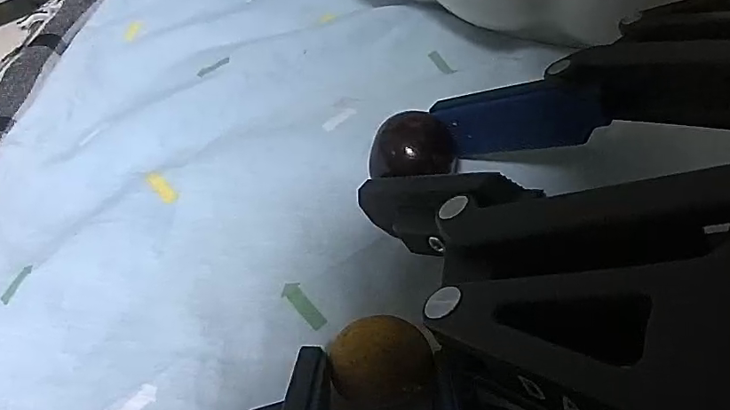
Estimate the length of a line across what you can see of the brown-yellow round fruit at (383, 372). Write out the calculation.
Real size ~ 2.0 cm
Opposite edges: (370, 316), (392, 405)
Size in pixels = sqrt((392 - 370)**2 + (405 - 316)**2) = 92 px
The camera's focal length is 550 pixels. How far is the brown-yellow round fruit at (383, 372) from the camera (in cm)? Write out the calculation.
Depth = focal length * real size / size in pixels = 550 * 2.0 / 92 = 12.0 cm
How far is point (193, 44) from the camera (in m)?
0.22
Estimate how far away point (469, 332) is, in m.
0.08
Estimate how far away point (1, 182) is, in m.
0.18
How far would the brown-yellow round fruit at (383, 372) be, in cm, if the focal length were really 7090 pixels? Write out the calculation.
Depth = focal length * real size / size in pixels = 7090 * 2.0 / 92 = 154.1 cm
